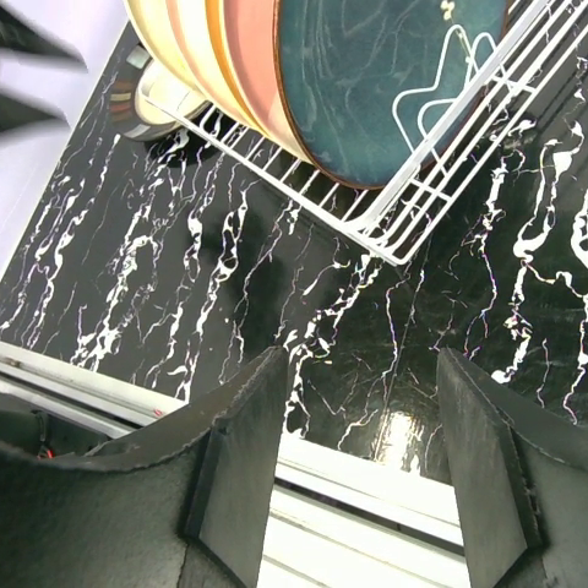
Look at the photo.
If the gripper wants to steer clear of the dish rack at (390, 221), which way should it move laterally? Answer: left
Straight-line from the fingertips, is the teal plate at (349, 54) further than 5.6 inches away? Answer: Yep
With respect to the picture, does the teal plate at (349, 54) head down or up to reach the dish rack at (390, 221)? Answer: down
